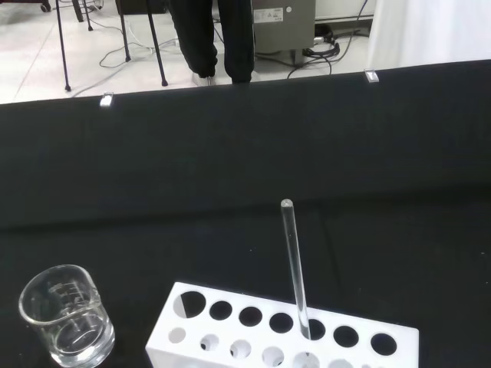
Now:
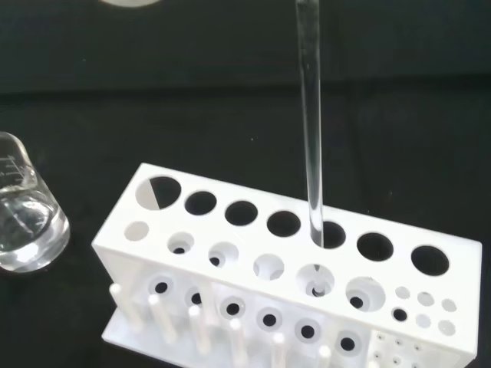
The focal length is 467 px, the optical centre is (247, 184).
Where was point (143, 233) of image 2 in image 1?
[181, 337]
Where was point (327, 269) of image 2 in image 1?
[314, 355]
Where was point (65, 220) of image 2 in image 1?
[111, 326]
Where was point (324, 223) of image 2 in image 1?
[309, 320]
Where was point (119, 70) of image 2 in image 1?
[141, 198]
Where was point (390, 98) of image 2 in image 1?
[354, 211]
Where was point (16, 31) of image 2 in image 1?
[55, 168]
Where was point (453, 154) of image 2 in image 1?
[404, 255]
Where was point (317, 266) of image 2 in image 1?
[307, 353]
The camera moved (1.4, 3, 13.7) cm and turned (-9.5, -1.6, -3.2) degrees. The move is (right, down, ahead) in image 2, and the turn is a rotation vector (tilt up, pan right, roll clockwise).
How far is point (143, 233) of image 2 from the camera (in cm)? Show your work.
In image 1: (181, 337)
Lens distortion: small
Without the rotation = (181, 337) rotated by (9.5, 1.6, 3.2) degrees = (191, 251)
Parallax in x = 191 - 143 = 48 px
Pixels from centre = 191 - 247 = -56 px
Depth = (focal length * move right - pixels from centre * move ahead) / parallax = (467 * 1.4 - (-56) * 13.7) / 48 = (653.8 - (-767.2)) / 48 = 1421 / 48 = 29.6 cm
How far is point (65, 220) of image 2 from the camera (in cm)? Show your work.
In image 1: (111, 326)
Lens distortion: small
Without the rotation = (111, 326) rotated by (9.5, 1.6, 3.2) degrees = (124, 237)
Parallax in x = 124 - 65 = 59 px
Pixels from centre = 124 - 247 = -123 px
Depth = (focal length * move right - pixels from centre * move ahead) / parallax = (467 * 1.4 - (-123) * 13.7) / 59 = (653.8 - (-1685.1)) / 59 = 2338.9 / 59 = 39.6 cm
